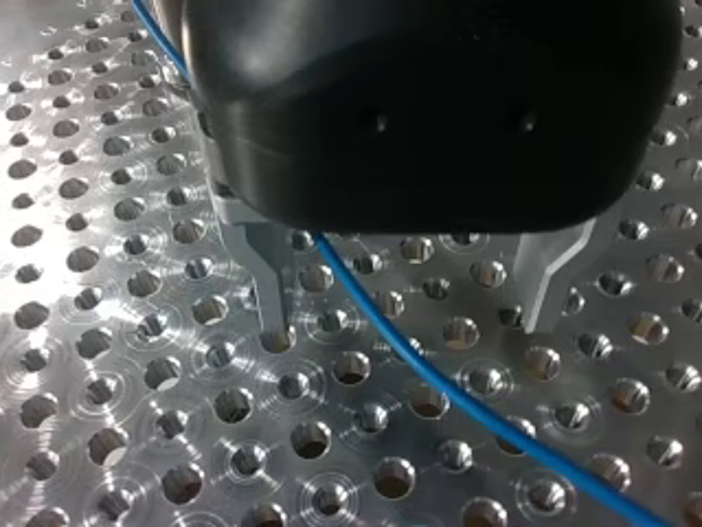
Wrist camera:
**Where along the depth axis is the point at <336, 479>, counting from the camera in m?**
roughly 0.141 m

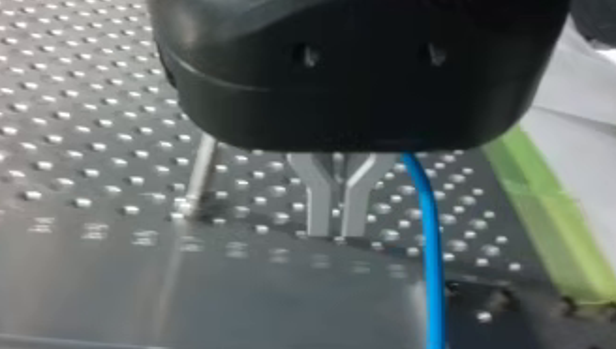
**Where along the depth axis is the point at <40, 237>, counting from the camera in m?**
roughly 0.223 m

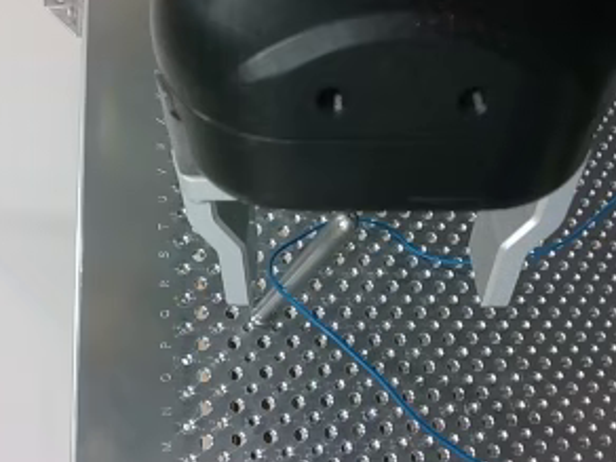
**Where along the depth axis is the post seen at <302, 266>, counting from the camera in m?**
roughly 0.339 m

